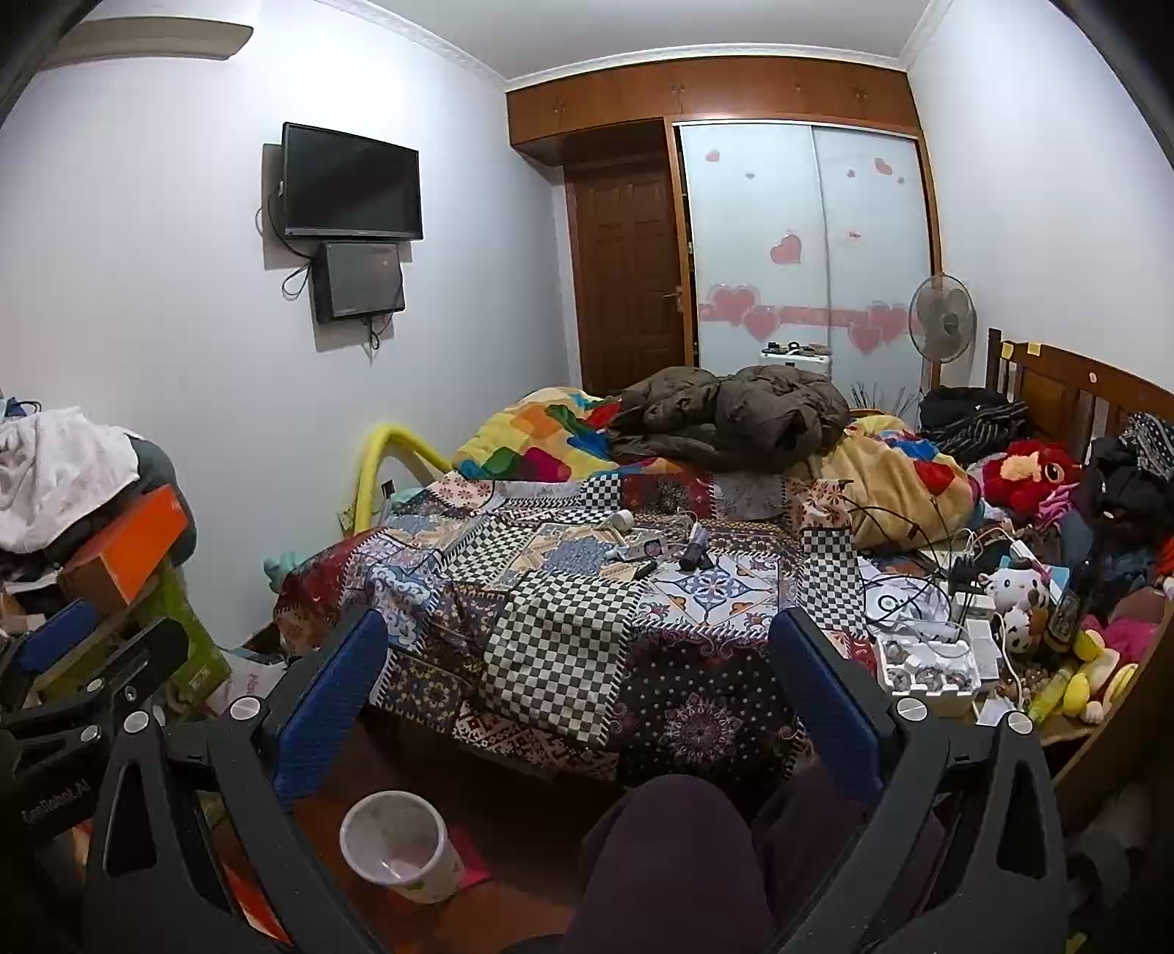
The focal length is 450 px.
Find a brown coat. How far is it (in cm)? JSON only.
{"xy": [768, 415], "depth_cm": 78.5}
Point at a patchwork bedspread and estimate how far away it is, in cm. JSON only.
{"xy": [532, 647], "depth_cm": 61.8}
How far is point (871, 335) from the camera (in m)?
2.022
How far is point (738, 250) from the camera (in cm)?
213.1
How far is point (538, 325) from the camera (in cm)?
286.7
